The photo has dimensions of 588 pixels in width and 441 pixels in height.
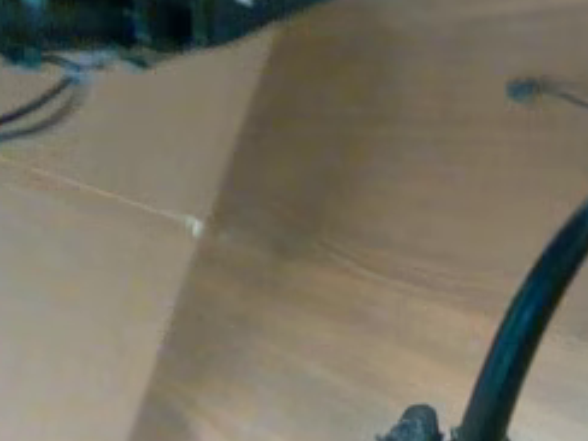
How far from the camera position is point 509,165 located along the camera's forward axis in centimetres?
64.0

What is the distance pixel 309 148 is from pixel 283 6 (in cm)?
55.5

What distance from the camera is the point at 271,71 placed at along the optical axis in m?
1.081

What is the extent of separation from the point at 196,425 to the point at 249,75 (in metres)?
0.460

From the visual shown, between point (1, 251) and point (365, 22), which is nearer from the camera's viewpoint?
point (365, 22)

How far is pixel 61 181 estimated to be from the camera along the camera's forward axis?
100.4 centimetres

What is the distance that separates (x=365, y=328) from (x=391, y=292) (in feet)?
0.148

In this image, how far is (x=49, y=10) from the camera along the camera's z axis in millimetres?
345

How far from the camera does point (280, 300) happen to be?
0.880m

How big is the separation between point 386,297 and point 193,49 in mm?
422

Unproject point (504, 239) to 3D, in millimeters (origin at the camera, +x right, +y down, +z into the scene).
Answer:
(171, 16, 621)

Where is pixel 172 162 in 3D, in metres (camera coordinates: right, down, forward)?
(-0.151, -0.077, 1.066)

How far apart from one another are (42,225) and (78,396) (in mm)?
216

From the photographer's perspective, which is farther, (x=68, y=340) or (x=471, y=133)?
(x=68, y=340)

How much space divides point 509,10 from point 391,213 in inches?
8.82

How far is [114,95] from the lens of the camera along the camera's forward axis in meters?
1.021

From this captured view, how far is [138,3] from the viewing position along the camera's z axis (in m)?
0.345

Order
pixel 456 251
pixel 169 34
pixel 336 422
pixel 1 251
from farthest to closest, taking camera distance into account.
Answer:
pixel 1 251 → pixel 336 422 → pixel 456 251 → pixel 169 34

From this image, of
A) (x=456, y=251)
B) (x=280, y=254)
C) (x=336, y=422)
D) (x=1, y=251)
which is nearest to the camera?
(x=456, y=251)

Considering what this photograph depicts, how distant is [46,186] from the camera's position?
997 millimetres

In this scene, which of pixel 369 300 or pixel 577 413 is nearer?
pixel 577 413

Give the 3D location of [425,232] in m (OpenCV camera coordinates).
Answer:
(0.120, 0.011, 0.707)

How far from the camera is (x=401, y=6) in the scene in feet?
2.821
